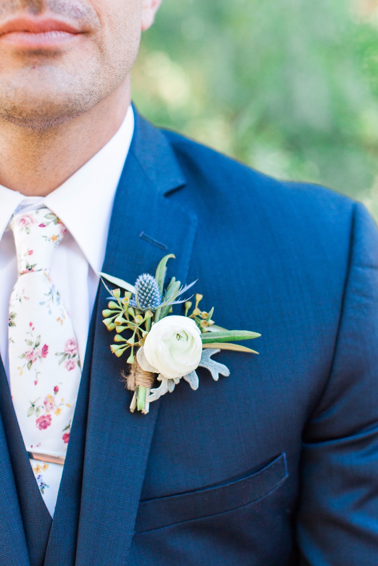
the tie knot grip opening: 1.3 inches.
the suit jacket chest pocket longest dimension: 4.2 inches.
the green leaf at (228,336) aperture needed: 0.3 inches.
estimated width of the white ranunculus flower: 1.6 inches.
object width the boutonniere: 3.9 inches.
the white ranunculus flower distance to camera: 17.5 inches.
